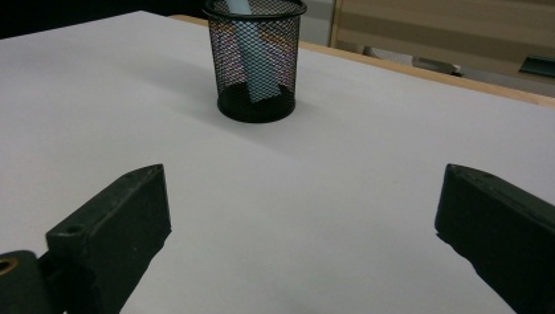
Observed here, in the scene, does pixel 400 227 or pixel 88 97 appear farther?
pixel 88 97

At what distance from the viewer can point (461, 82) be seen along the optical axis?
422 mm

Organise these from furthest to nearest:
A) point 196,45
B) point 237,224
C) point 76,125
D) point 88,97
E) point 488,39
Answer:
point 488,39, point 196,45, point 88,97, point 76,125, point 237,224

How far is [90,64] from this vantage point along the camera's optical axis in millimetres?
379

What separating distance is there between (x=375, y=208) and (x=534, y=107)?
0.274 meters

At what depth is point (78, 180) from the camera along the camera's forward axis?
0.211 metres

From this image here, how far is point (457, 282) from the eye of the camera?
0.528 ft

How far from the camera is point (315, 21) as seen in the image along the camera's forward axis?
1425 mm

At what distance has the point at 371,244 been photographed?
0.179m

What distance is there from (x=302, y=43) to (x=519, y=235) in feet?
1.750

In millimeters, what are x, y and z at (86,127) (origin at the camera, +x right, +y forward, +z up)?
(-178, 265, 27)

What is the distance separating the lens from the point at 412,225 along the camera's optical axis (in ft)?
0.627

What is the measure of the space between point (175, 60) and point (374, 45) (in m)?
1.229

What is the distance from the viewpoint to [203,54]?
1.384ft

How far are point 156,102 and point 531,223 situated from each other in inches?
12.39

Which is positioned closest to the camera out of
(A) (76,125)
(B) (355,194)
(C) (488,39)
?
(B) (355,194)

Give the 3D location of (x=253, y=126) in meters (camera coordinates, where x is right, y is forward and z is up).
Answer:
(-0.023, 0.278, 0.029)

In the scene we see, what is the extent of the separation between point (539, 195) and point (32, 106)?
0.462 metres

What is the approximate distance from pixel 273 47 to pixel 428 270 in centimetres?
19.6

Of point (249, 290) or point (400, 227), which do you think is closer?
point (249, 290)

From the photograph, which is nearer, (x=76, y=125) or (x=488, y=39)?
(x=76, y=125)

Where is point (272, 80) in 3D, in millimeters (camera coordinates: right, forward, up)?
(-5, 259, 69)

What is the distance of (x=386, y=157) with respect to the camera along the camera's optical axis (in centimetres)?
24.9
